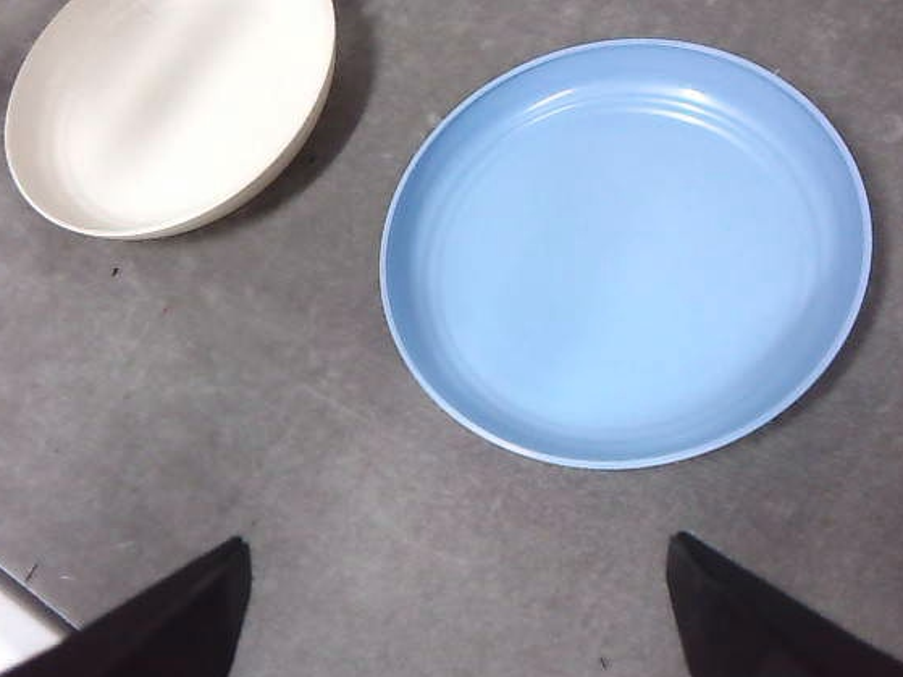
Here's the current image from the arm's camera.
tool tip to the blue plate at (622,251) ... 0.232 m
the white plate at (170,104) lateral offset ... left by 0.164 m
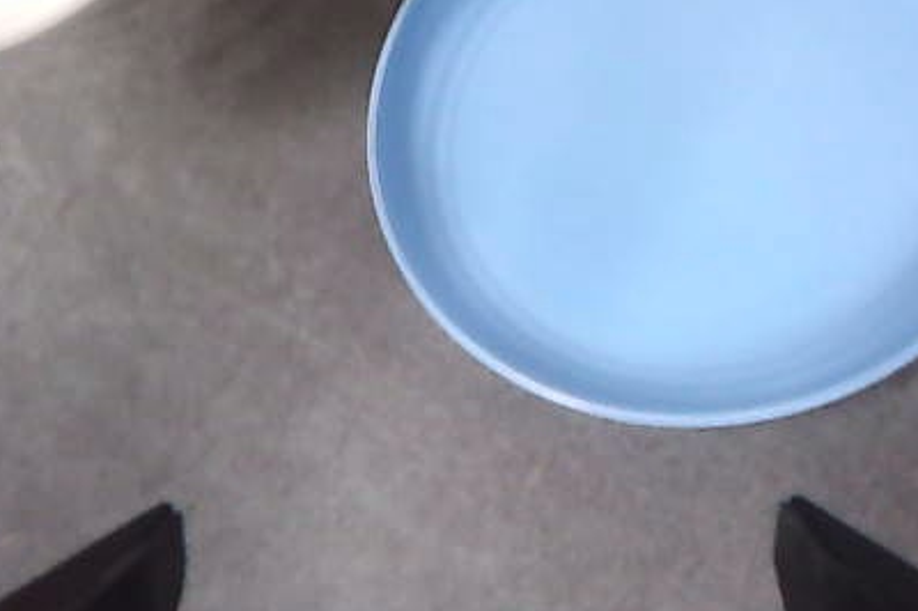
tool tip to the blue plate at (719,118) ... 0.229 m
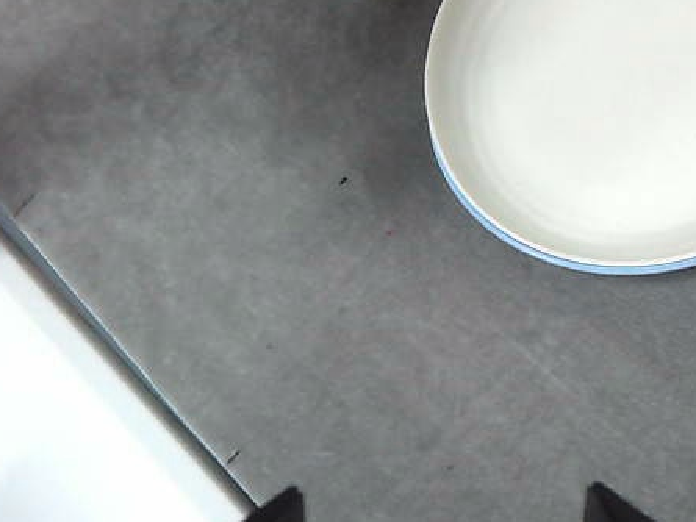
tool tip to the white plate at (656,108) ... 0.280 m
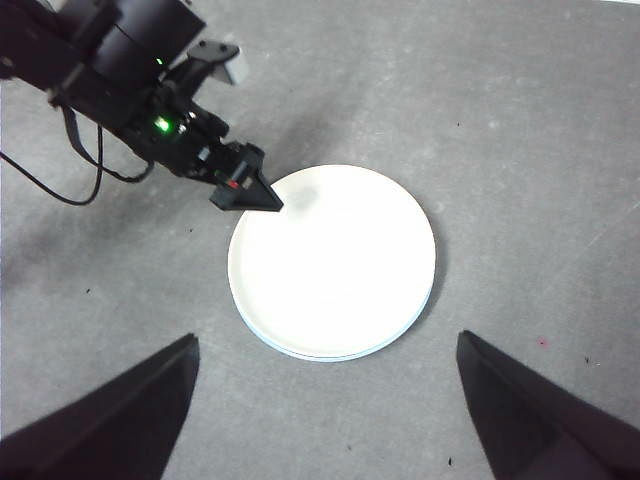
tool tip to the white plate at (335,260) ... 0.340 m
